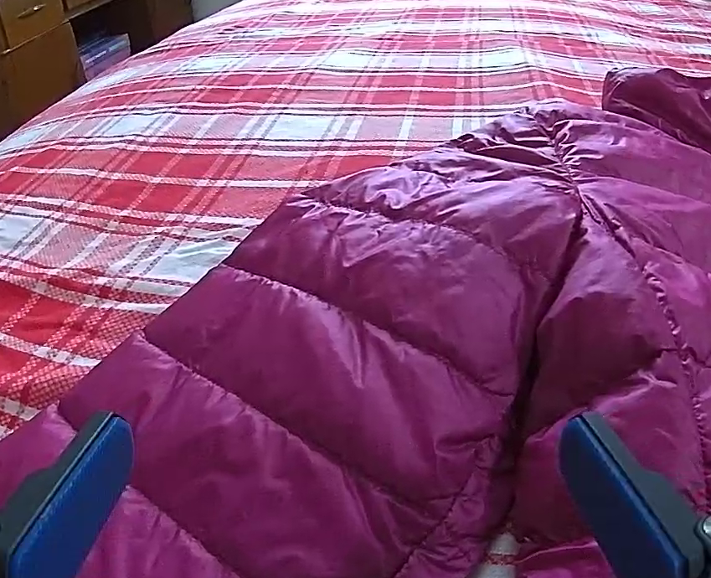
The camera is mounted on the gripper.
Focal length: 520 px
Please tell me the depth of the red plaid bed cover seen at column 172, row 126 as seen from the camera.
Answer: approx. 40.5 centimeters
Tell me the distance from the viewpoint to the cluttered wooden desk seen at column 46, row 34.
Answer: approx. 129.1 centimeters
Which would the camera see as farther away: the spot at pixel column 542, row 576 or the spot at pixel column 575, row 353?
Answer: the spot at pixel column 575, row 353
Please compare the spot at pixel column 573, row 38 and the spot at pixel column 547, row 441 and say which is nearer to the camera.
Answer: the spot at pixel column 547, row 441
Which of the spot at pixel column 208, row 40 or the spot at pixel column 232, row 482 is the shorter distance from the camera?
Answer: the spot at pixel column 232, row 482
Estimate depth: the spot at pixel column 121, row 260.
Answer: approx. 26.8 centimeters
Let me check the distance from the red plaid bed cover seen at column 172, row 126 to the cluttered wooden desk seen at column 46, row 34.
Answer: approx. 139.0 centimeters
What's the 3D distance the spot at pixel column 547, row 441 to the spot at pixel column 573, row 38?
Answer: approx. 57.2 centimeters
